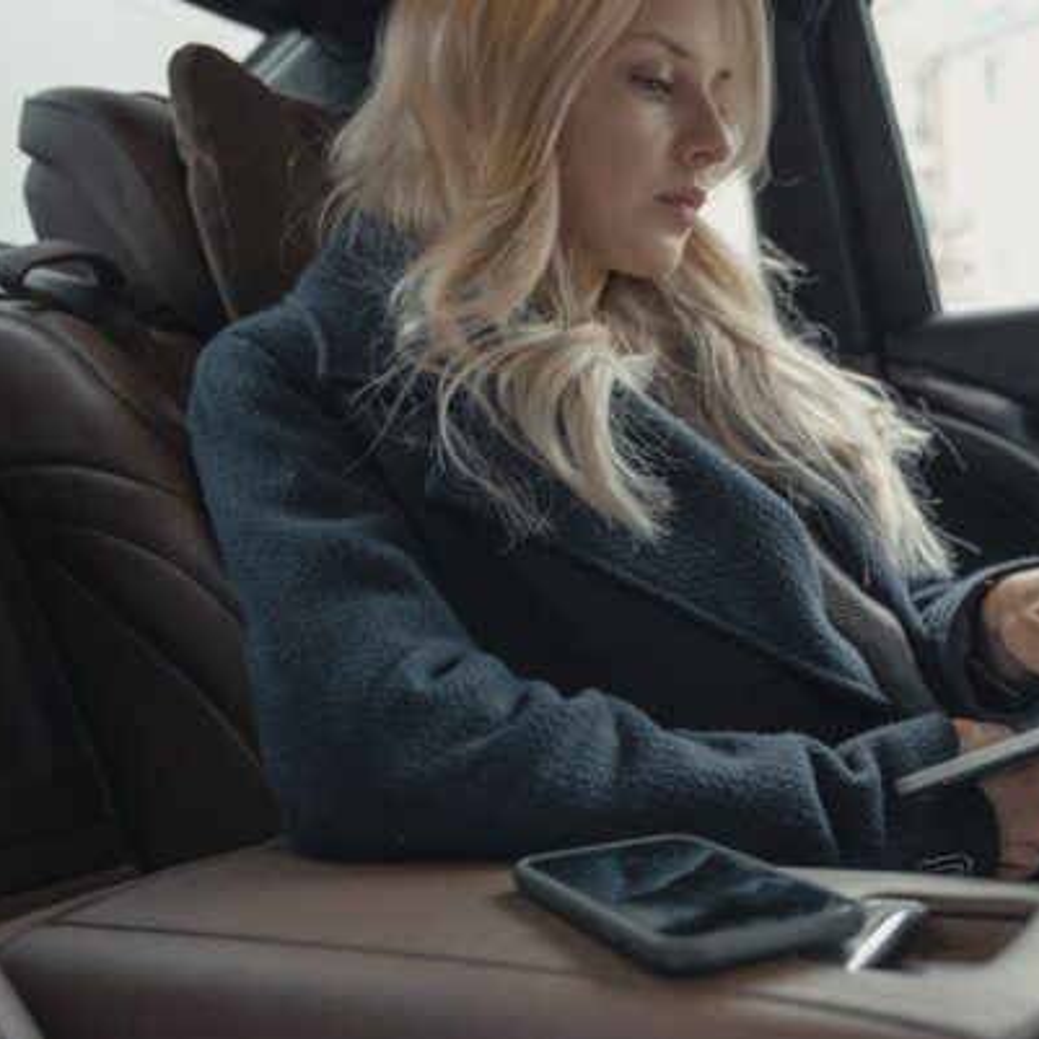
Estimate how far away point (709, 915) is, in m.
0.83
